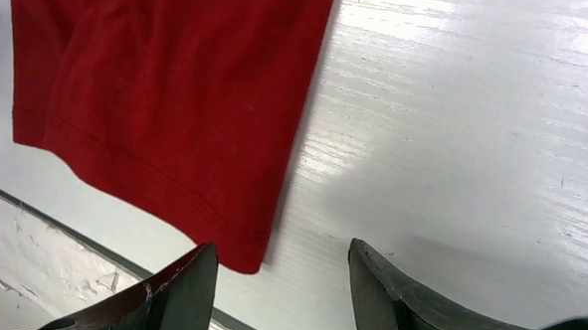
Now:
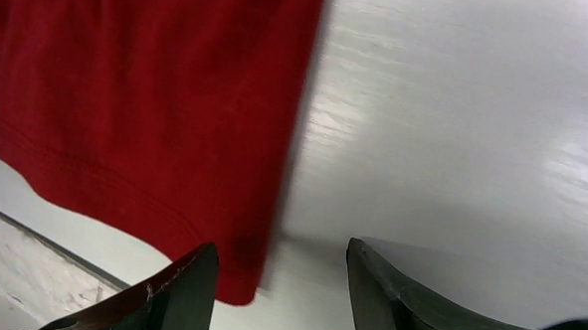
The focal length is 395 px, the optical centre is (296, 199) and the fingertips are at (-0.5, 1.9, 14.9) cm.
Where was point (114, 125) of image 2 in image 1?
[152, 121]
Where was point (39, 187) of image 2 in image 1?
[81, 172]
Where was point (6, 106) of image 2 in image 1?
[60, 104]
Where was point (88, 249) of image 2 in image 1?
[111, 235]
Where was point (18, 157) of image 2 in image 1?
[65, 146]
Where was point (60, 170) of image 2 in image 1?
[101, 157]
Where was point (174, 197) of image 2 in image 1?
[197, 181]
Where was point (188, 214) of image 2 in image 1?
[208, 195]
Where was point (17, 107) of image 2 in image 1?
[71, 104]
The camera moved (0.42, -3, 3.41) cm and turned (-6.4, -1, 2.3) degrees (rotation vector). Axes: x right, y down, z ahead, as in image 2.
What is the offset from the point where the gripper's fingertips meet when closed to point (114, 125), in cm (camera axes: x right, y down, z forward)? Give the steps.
Same point in image 1: (152, 121)
Lens distortion: small
With the camera's turn undone = (152, 121) rotated by (6.4, 1, -2.3) degrees = (152, 81)
Shift in y = 81 - 125 = -44 px
Pixels from centre = 81 - 199 = -118 px
Depth = (focal length * move down - pixels from centre * move ahead) / shift = (395 * (-3) - (-118) * 3.41) / (-44) = (-1185 - (-402.38)) / (-44) = -782.62 / (-44) = 17.8 cm
Right of the camera = (x - centre x) * depth / focal length = (114 - 296) * 17.8 / 395 = -8.2 cm
Down from the camera = (y - centre y) * depth / focal length = (125 - 199) * 17.8 / 395 = -3.3 cm
Offset = (right, down, depth) - fingertips = (-8.2, -3.3, 17.8) - (-0.5, 1.9, 14.9) = (-7.7, -5.2, 2.9) cm
If I closed now, would that point be between the fingertips? no
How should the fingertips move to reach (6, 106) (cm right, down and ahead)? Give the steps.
Same point in image 1: (60, 104)
Lens distortion: small
With the camera's turn undone = (60, 104) rotated by (6.4, 1, -2.3) degrees = (57, 67)
Shift in x = 57 - 6 = 51 px
Pixels from centre = 57 - 296 = -239 px
Depth = (focal length * move right - pixels from centre * move ahead) / shift = (395 * 0.42 - (-239) * 3.41) / 51 = (165.9 - (-814.99)) / 51 = 980.89 / 51 = 19.2 cm
Right of the camera ≈ -14.3 cm
Down from the camera ≈ -4.6 cm
Offset = (right, down, depth) - fingertips = (-14.3, -4.6, 19.2) - (-0.5, 1.9, 14.9) = (-13.8, -6.5, 4.3) cm
If I closed now, would that point be between the fingertips? no
